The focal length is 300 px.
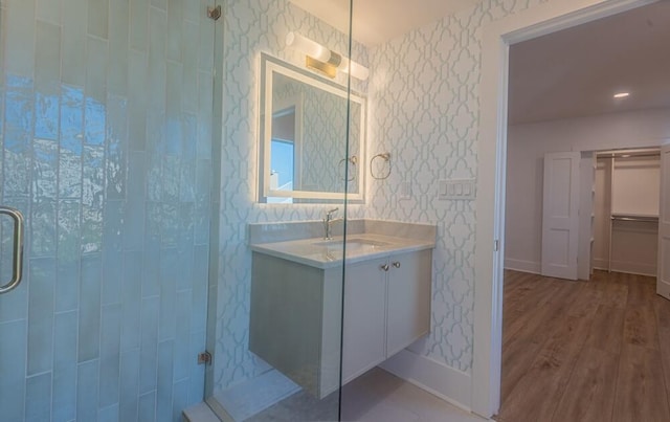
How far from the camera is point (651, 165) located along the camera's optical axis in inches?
195

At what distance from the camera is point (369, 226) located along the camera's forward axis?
235 centimetres

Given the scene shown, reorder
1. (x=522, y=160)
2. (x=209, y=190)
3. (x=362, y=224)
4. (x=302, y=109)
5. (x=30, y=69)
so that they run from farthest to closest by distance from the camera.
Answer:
(x=522, y=160), (x=362, y=224), (x=302, y=109), (x=209, y=190), (x=30, y=69)

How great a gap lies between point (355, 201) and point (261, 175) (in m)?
0.83

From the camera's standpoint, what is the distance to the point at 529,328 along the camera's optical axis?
282 cm

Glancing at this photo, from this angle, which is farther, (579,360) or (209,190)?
(579,360)

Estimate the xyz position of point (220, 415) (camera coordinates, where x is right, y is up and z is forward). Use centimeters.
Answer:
(-58, -103, 150)

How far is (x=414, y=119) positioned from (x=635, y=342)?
2721 millimetres

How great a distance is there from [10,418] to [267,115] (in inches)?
67.3

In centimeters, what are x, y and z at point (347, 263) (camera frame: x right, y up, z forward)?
(6, -26, 149)

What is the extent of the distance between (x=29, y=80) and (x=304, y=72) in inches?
52.4

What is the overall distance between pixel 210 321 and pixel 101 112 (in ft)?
3.69

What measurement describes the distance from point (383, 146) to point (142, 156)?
154 centimetres

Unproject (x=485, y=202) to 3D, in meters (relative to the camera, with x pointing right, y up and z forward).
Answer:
(0.84, 0.05, 1.66)

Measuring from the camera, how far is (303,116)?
1985 millimetres

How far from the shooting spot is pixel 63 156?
47.2 inches

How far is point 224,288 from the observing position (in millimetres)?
1630

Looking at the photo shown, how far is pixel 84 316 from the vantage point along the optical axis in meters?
1.25

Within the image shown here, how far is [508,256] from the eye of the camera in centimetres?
522

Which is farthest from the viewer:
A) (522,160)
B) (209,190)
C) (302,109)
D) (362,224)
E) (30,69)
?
(522,160)

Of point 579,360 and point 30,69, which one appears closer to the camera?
point 30,69

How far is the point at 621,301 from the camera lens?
11.8 ft

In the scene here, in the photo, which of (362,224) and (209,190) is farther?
(362,224)
